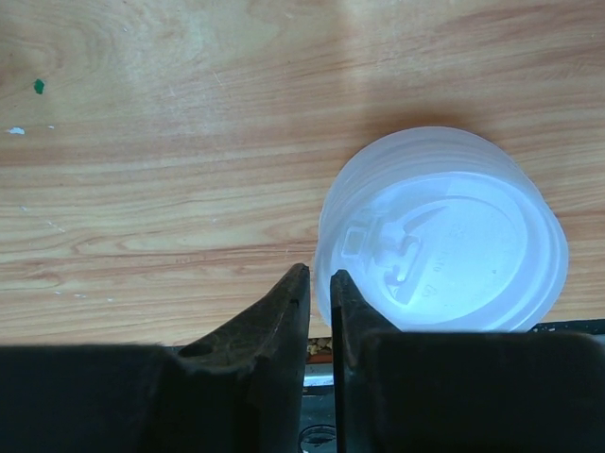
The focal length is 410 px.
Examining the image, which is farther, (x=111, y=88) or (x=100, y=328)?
(x=100, y=328)

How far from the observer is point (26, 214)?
0.209 metres

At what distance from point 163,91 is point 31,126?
62 mm

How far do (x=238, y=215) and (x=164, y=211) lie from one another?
3.6 cm

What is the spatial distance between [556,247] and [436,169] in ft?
0.182

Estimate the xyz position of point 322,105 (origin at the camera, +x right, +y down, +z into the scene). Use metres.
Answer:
(0.009, -0.051, 0.170)

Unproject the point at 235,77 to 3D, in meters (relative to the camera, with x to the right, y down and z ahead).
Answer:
(-0.027, -0.060, 0.167)

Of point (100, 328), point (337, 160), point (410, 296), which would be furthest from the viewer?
point (100, 328)

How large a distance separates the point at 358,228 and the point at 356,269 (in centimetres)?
1.8

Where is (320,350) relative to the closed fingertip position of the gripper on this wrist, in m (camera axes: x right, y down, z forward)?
(0.006, 0.064, 0.117)

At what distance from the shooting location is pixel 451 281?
0.505 feet

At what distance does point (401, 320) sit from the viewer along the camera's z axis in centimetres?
16.7

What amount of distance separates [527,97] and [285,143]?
0.105 metres

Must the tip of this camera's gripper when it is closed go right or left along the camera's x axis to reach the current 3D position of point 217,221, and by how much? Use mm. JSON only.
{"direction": "left", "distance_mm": 47}

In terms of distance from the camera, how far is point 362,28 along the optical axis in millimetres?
153

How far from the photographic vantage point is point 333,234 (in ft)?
0.469

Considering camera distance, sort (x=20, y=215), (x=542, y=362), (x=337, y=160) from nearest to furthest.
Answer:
1. (x=542, y=362)
2. (x=337, y=160)
3. (x=20, y=215)

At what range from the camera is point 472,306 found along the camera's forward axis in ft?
0.523

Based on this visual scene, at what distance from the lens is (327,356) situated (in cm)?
26.6

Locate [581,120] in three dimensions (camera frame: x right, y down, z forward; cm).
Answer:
(12.1, -4.6, 16.4)

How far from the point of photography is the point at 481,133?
0.170 metres

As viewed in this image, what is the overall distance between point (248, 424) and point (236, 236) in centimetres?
14.9

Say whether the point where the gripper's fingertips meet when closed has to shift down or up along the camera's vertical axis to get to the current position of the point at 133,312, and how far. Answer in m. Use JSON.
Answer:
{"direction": "down", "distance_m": 0.032}

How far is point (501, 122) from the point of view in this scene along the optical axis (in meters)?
0.167

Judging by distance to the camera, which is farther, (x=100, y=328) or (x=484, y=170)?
(x=100, y=328)

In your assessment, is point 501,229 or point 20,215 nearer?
point 501,229

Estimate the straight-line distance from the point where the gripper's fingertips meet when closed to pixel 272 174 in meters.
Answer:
0.060
